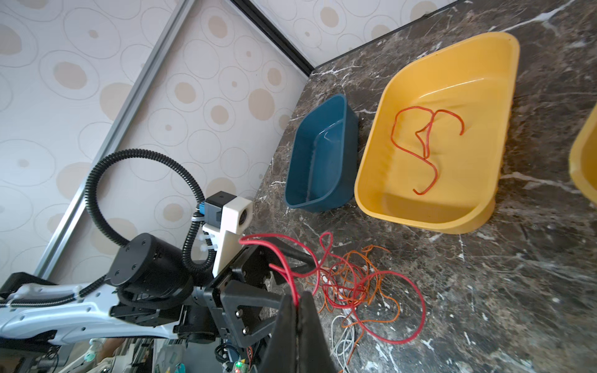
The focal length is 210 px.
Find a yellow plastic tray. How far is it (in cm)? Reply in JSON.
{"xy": [463, 80], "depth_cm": 31.5}
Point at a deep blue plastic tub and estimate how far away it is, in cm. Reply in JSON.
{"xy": [322, 170], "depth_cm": 50.3}
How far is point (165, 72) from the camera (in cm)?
60.6
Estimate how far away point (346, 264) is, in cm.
35.6
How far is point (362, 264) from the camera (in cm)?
33.9
